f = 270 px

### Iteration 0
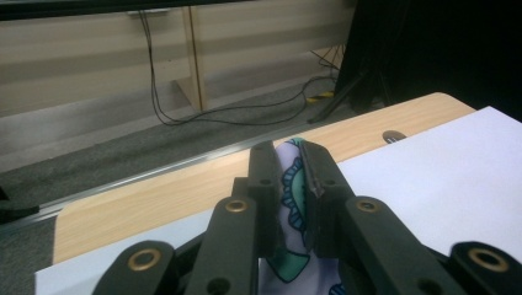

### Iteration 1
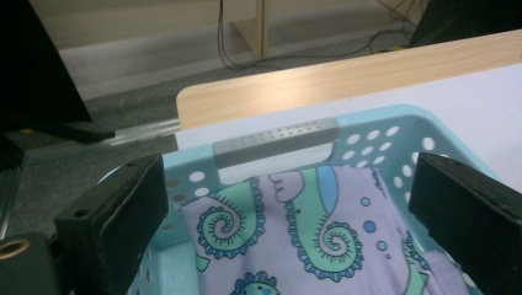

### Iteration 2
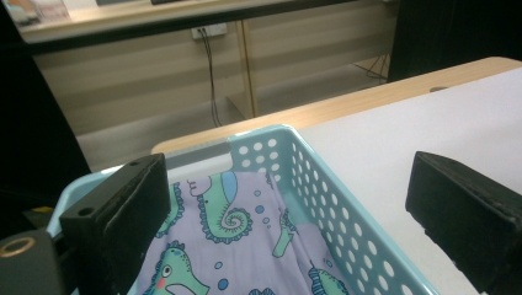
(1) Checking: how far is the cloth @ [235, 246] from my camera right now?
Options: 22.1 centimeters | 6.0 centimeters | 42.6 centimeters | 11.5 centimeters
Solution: 22.1 centimeters
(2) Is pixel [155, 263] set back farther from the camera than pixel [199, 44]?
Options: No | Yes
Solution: No
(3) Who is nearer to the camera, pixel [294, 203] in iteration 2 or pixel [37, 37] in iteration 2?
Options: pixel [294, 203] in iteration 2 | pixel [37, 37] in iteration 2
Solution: pixel [294, 203] in iteration 2
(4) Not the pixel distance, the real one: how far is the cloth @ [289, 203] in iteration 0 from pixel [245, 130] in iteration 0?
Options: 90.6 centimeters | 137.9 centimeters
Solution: 137.9 centimeters
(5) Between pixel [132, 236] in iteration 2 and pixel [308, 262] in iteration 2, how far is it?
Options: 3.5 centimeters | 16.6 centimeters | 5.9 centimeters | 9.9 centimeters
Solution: 16.6 centimeters
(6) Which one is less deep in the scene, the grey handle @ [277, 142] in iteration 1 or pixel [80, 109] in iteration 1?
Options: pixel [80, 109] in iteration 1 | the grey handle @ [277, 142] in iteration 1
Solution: the grey handle @ [277, 142] in iteration 1
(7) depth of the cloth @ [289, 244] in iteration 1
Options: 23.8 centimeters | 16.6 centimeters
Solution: 16.6 centimeters
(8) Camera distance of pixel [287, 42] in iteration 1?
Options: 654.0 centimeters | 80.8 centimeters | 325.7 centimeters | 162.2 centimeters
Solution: 162.2 centimeters
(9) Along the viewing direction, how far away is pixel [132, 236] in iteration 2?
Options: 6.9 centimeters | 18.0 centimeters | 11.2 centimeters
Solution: 6.9 centimeters
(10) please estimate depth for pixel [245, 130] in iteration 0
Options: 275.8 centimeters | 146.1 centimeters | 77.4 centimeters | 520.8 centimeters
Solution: 146.1 centimeters
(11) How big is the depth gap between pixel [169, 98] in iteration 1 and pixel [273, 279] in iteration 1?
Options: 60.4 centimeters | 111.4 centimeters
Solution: 111.4 centimeters
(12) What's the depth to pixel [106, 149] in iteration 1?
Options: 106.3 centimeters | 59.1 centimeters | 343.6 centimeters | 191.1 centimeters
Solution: 106.3 centimeters
